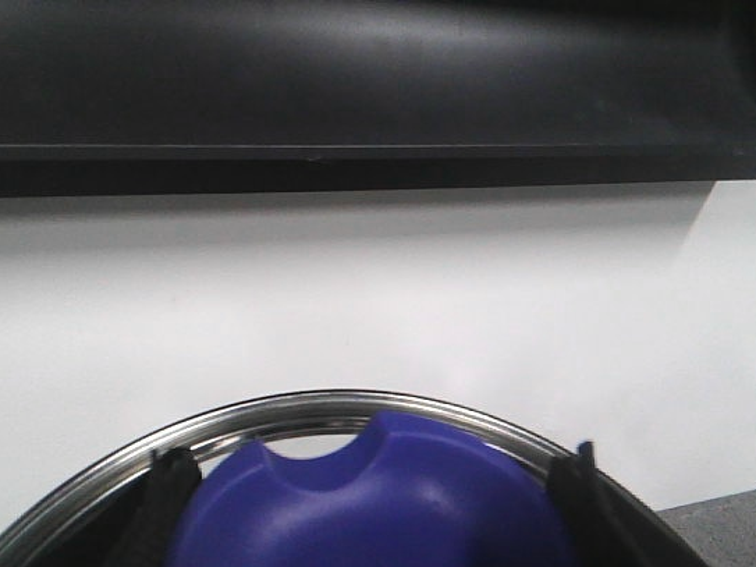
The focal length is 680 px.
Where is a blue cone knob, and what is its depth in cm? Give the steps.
Location: (408, 549)
Edge pixels: (173, 540), (568, 540)
Size in pixels = 568 − 173 = 395 px
Real size ≈ 5.1 cm
Depth = focal length × real size / size in pixels = 680 × 5.1 / 395 = 8.8 cm
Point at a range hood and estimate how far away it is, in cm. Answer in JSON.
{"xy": [61, 96], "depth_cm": 28.2}
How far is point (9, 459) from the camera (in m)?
0.38
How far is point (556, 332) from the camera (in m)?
0.48
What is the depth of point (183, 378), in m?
0.40
